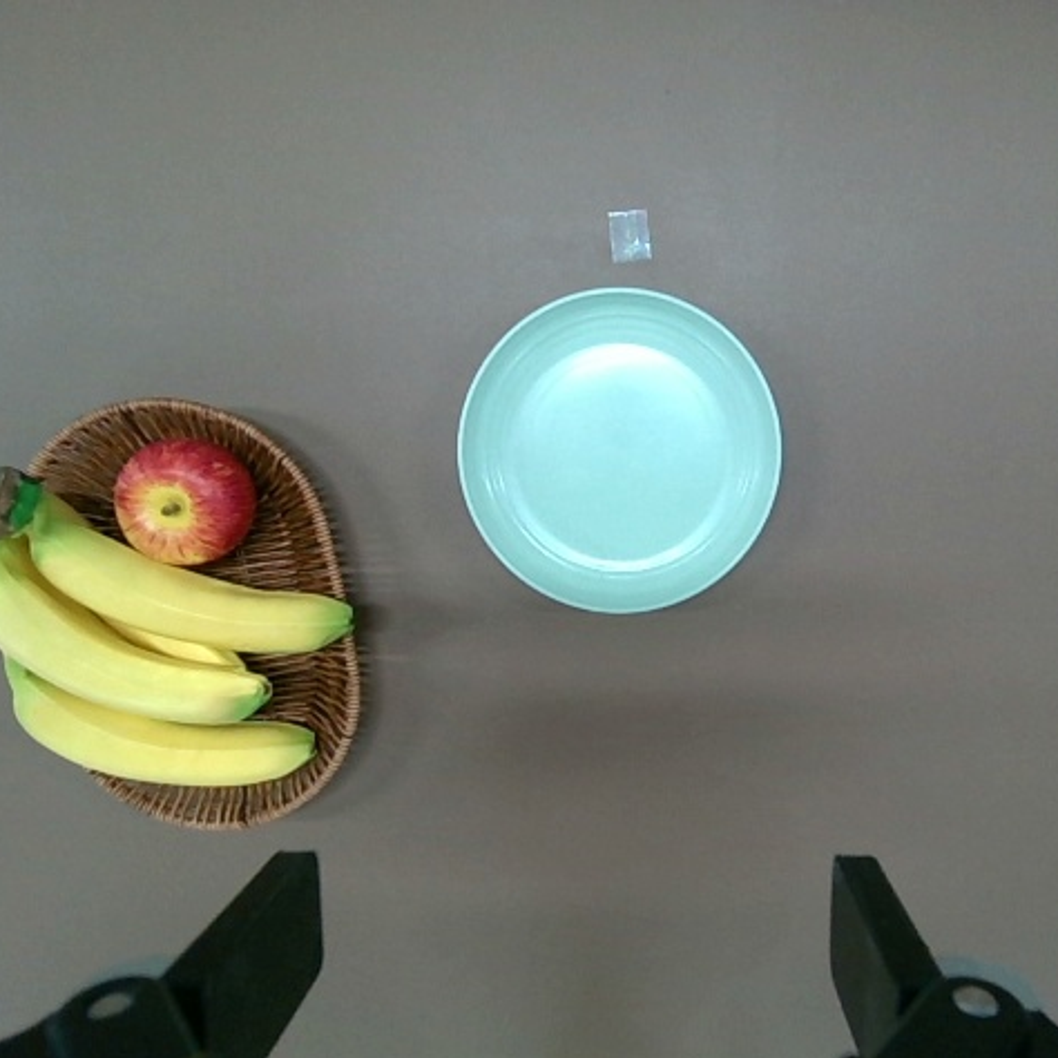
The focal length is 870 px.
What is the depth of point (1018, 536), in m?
0.557
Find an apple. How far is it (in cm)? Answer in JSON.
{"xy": [184, 501], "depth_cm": 49.6}
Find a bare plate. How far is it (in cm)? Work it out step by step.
Location: (621, 449)
Edge pixels: (458, 450), (782, 450)
Span in the image = 782 - 458 = 324 px
Actual span ~ 19.7 cm
Depth = focal length * actual span / span in the image = 870 * 19.7 / 324 = 52.9 cm
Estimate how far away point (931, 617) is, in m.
0.567
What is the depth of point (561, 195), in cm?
52.7
